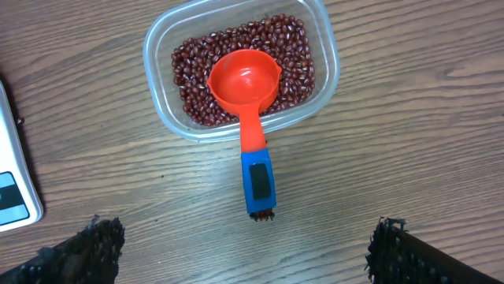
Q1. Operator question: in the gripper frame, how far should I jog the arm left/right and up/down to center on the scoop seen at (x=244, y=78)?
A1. left: 0.7 cm; up: 2.2 cm

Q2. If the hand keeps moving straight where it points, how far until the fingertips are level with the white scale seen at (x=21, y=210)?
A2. roughly 14.8 cm

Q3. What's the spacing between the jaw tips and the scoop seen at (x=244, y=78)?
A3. roughly 18.6 cm

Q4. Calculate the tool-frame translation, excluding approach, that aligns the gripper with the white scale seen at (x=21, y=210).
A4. left: 25.2 cm; down: 11.4 cm

